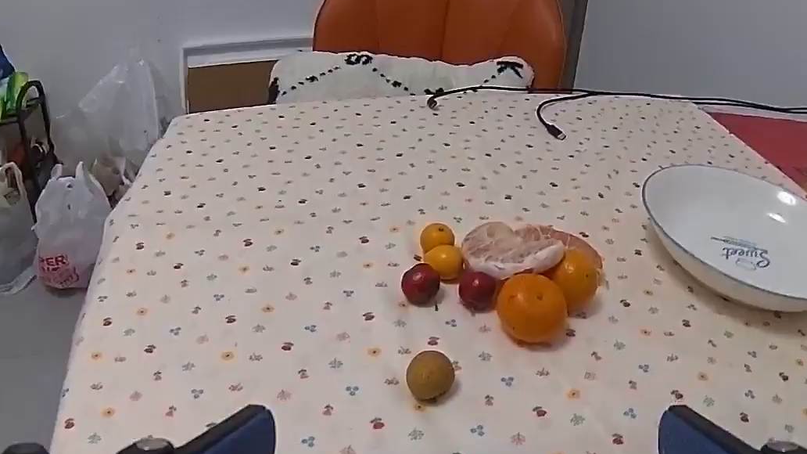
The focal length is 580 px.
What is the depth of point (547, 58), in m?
1.004
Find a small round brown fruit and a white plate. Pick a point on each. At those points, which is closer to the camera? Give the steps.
Small round brown fruit: at (429, 372), depth ≈ 30.9 cm
White plate: at (755, 242), depth ≈ 48.6 cm
Comparison: 30.9 < 48.6
Closer: small round brown fruit
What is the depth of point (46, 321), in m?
1.313
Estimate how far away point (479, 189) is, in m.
0.518
